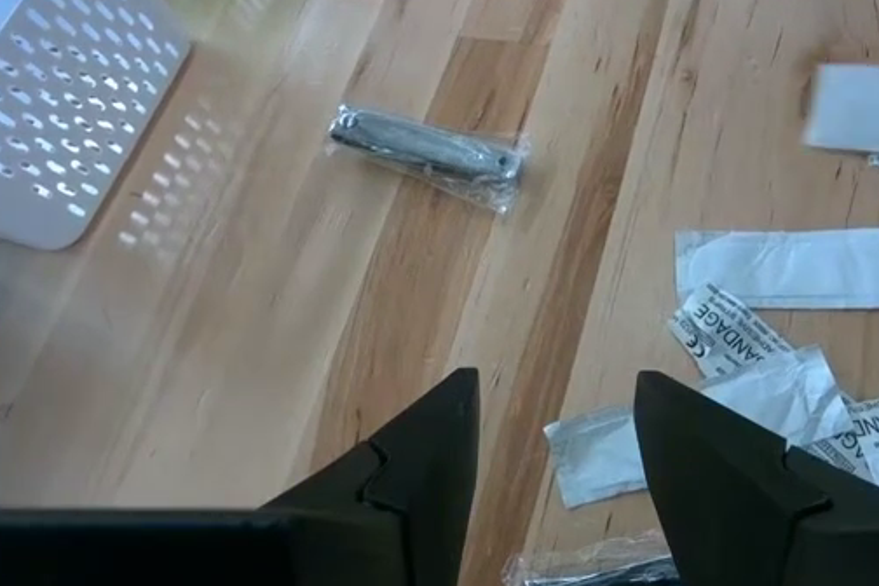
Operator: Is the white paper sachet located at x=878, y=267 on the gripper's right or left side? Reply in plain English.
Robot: To bring the tool in line with the white paper sachet located at x=878, y=267, nudge it right.
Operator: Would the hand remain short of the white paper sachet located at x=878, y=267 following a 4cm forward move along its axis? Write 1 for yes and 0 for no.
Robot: 1
